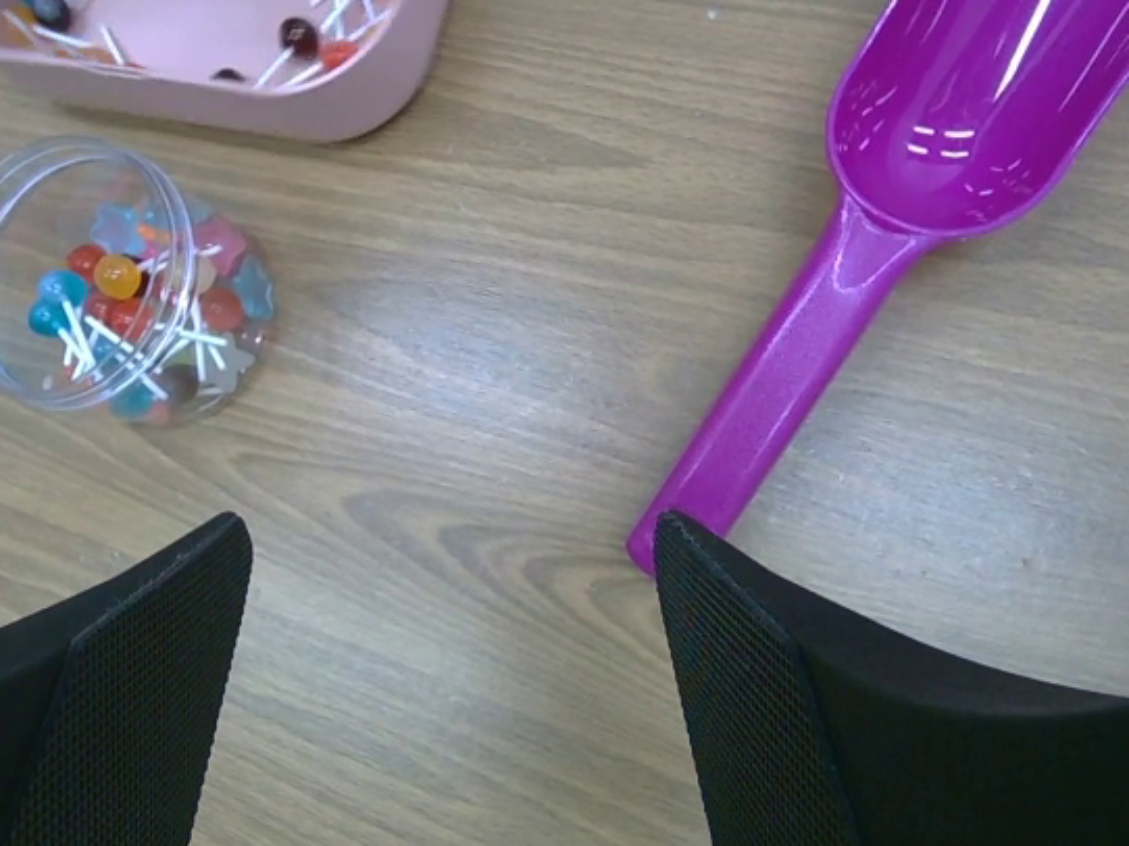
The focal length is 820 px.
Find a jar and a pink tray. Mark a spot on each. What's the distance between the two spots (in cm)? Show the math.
Jar: pixel (96, 290), depth ≈ 27.9 cm
Pink tray: pixel (194, 11), depth ≈ 31.6 cm
Gap in the image plane ≈ 11.7 cm
Depth gap = 31.6 - 27.9 = 3.7 cm
Total distance = √(gap in the image plane² + depth gap²) = √(11.7² + 3.7²) = 12.3 cm
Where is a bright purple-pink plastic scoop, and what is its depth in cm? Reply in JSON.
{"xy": [1005, 46], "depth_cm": 21.3}
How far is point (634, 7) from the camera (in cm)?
27.3
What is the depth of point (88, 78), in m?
0.291
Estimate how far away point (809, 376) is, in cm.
21.1
